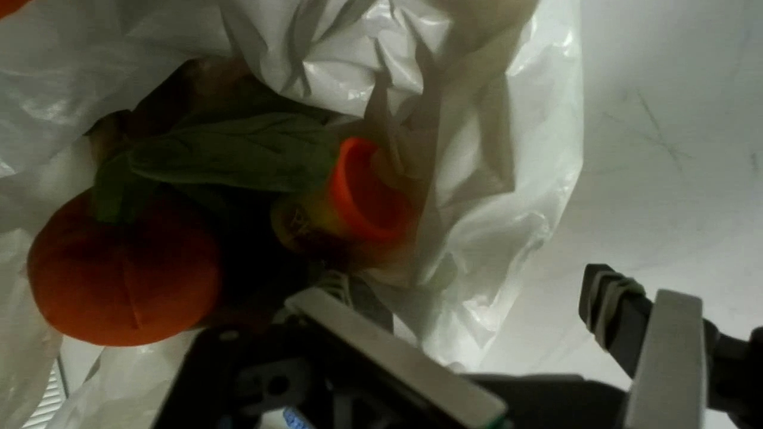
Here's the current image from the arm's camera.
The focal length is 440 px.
What distance separates the small yellow container @ (304, 221) from the green leaf @ (233, 152)?
44 millimeters
Estimate the round orange plush @ (118, 274)'s real width, not how big it looks in the image.
50 millimeters
From where this photo was taken, how far away is the small yellow container @ (304, 221)?
200 millimeters
What's the camera depth reading for the white bench @ (667, 148)?
170 millimeters
